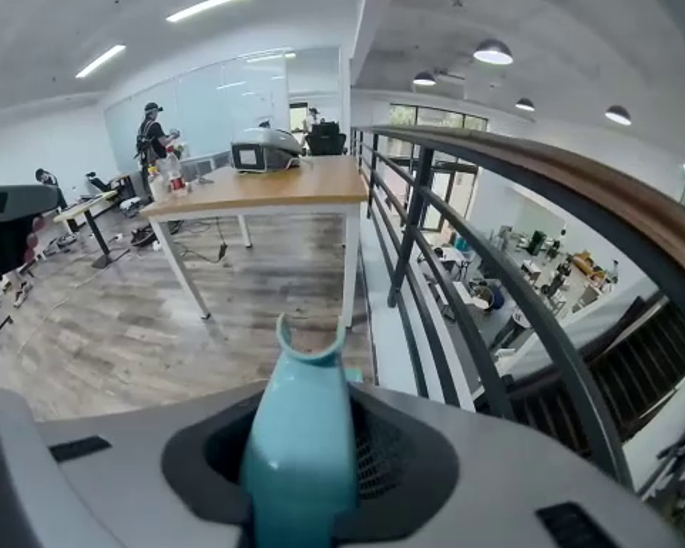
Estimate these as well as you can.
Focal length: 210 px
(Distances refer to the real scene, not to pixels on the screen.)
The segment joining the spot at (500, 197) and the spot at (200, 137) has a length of 9.05 m.
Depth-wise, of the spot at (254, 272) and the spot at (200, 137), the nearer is the spot at (254, 272).
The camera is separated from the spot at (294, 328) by 1.21 m.
